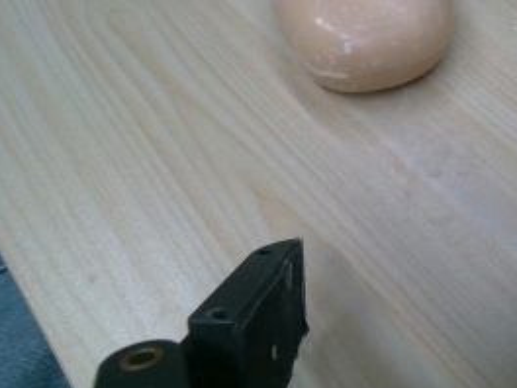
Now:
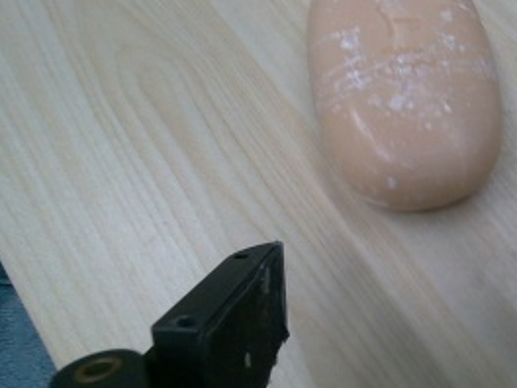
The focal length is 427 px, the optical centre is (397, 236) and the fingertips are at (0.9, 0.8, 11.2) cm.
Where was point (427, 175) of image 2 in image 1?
[381, 35]
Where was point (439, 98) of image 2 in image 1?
out of view
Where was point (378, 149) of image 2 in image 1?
[331, 19]
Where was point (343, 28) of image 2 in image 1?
out of view
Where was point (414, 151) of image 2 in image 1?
[365, 15]
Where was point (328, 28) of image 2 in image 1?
out of view
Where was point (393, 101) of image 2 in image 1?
out of view
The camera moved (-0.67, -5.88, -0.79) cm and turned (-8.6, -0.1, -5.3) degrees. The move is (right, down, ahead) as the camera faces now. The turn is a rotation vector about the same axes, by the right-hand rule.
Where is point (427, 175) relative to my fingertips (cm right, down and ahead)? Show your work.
In image 1: (381, 35)
Lens distortion: small
With the camera's turn undone = (381, 35) rotated by (8.6, 0.1, 5.3) degrees = (404, -51)
Shift in y = -51 - 175 = -226 px
Pixels from centre = -51 - 236 = -287 px
Depth = (focal length * move down - pixels from centre * move ahead) / shift = (427 * (-5.88) - (-287) * (-0.79)) / (-226) = (-2510.76 - 226.73) / (-226) = -2737.49 / (-226) = 12.1 cm
Right of the camera = (x - centre x) * depth / focal length = (427 - 397) * 12.1 / 427 = 0.9 cm
Down from the camera = (y - centre y) * depth / focal length = (175 - 236) * 12.1 / 427 = -1.7 cm
From the fingertips = (right, down, depth) - fingertips = (0.9, -1.7, 12.1) - (0.9, 0.8, 11.2) = (0.0, -2.5, 0.9) cm
Between the fingers? no
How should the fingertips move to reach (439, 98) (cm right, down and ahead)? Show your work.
In image 1: out of view, so can't triangulate
Estimated depth: about 12.3 cm
Right of the camera = (x - centre x) * depth / focal length = (439 - 397) * 12.3 / 427 = 1.2 cm
Down from the camera = (y - centre y) * depth / focal length = (98 - 236) * 12.3 / 427 = -4.0 cm
From the fingertips = (right, down, depth) - fingertips = (1.2, -4.0, 12.3) - (0.9, 0.8, 11.2) = (0.3, -4.8, 1.1) cm
Between the fingers? no
